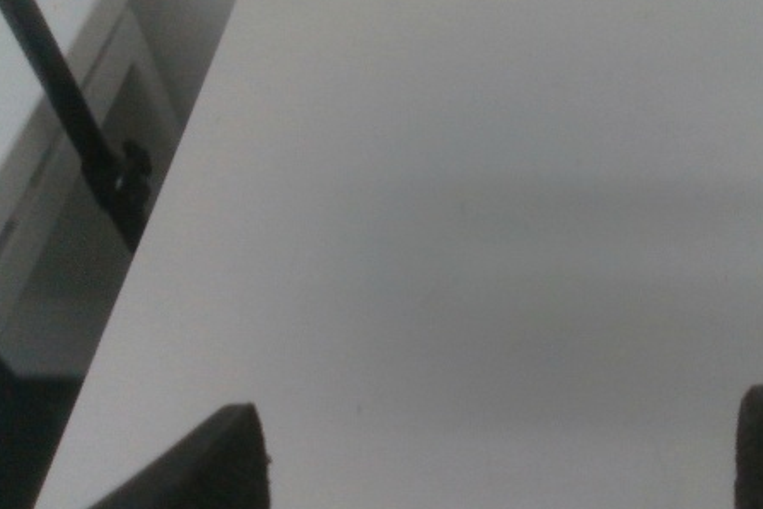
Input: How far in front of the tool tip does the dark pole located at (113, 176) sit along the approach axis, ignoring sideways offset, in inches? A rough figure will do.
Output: 15 inches.
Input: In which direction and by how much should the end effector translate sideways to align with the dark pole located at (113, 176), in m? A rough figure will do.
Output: 0.24 metres to the left.
